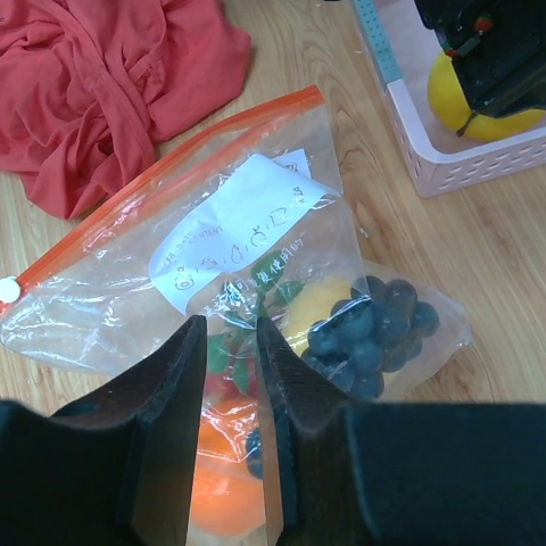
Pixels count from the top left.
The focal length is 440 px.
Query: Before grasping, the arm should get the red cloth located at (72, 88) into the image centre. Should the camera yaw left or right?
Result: left
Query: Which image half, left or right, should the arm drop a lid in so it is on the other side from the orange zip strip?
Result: right
